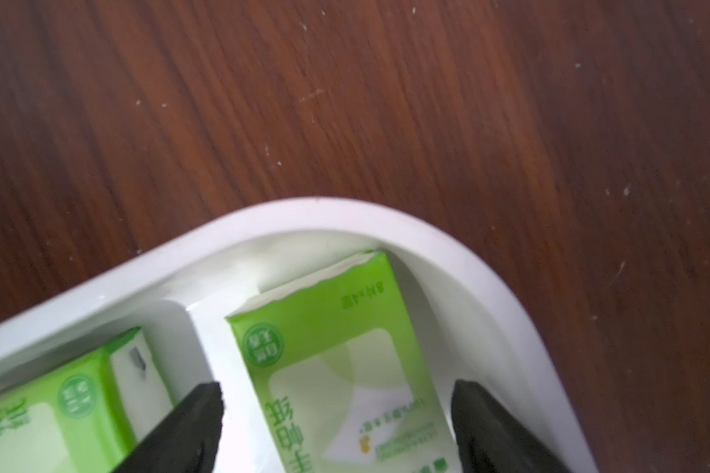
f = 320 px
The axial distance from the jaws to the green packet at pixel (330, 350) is 0.011 m.
